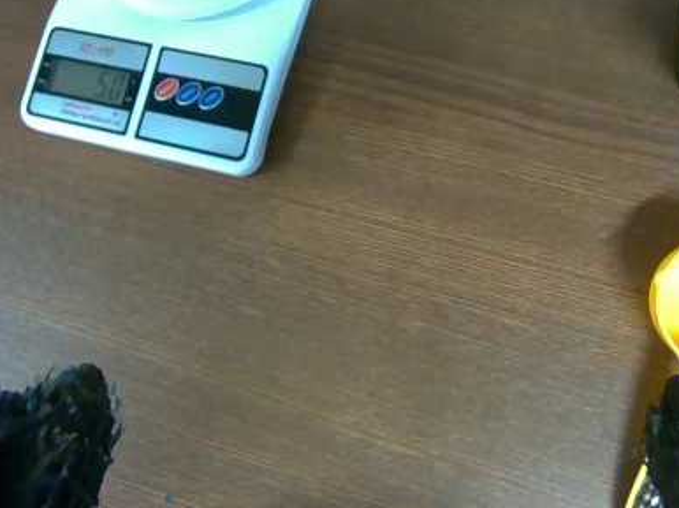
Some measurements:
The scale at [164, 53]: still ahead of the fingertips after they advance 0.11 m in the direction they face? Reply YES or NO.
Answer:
YES
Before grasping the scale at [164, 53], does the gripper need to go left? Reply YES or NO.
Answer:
YES
